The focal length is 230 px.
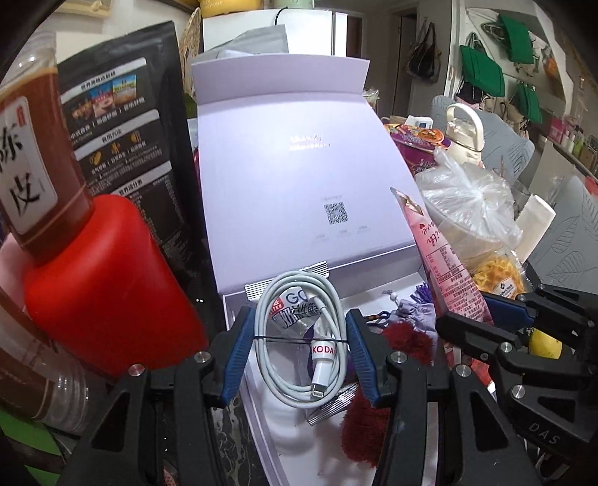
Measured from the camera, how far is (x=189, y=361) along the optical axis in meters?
0.071

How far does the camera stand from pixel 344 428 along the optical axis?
0.353ft

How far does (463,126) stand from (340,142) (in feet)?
0.924

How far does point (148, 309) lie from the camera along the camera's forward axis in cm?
10.7

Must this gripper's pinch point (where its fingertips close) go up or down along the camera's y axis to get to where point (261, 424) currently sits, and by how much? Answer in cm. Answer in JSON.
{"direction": "down", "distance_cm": 8.1}

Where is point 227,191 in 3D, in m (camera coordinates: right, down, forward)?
(-0.061, -0.054, 0.189)

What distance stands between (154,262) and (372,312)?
196 mm

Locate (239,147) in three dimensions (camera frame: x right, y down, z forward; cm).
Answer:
(-5.6, -10.3, 20.3)

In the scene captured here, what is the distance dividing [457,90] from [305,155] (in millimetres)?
1879

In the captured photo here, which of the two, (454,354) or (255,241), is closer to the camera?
(454,354)

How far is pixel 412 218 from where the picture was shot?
0.131 m

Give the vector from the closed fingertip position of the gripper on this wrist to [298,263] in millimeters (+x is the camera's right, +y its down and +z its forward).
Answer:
(1, -26, 52)

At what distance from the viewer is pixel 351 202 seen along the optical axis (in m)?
0.205

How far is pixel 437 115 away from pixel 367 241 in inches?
29.18

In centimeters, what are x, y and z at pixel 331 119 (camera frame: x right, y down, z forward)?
(3.9, -15.3, 23.1)

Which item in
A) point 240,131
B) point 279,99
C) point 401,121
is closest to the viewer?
point 240,131

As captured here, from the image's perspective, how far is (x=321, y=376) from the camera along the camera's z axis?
0.343 feet

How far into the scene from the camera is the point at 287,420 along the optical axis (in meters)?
0.148

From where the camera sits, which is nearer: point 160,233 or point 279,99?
point 160,233

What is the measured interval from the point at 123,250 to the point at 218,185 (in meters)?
0.118

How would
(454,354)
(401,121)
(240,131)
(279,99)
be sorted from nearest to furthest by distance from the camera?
(454,354), (240,131), (279,99), (401,121)

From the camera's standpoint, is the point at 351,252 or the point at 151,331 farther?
the point at 351,252

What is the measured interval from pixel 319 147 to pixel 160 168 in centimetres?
15.4

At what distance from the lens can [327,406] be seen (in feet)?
0.453

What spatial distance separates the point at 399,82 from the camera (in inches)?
79.53

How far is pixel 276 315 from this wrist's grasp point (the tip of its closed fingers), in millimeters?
31

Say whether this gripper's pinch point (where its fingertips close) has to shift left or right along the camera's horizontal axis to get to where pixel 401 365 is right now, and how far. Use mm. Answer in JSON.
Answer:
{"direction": "right", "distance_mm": 38}
